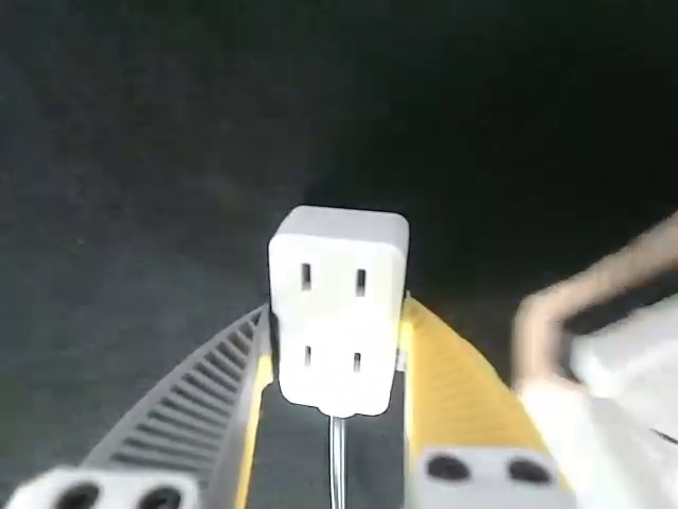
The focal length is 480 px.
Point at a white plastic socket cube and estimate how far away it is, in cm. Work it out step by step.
Location: (337, 260)
Endpoints: (271, 306), (400, 318)
Apparent size = √((400 - 271)² + (318 - 306)²) = 130 px
Actual size ≈ 3.3 cm
Depth = focal length · actual size / apparent size = 480 · 3.3 / 130 = 12.2 cm
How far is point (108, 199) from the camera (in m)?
0.153
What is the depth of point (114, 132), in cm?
14.4
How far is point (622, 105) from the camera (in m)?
0.120
